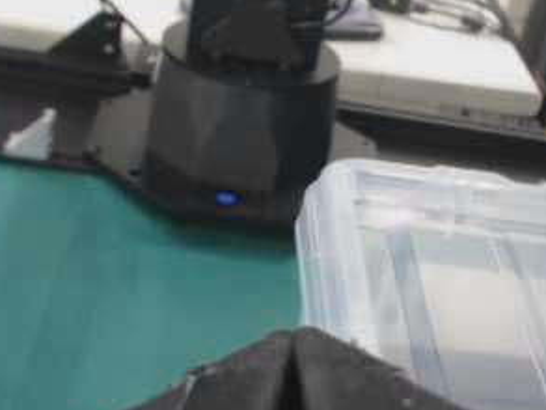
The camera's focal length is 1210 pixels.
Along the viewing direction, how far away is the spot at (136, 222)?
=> roughly 680 millimeters
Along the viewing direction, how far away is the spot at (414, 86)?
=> roughly 1001 millimeters
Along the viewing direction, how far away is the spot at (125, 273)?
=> roughly 632 millimeters
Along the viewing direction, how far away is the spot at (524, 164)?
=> roughly 837 millimeters
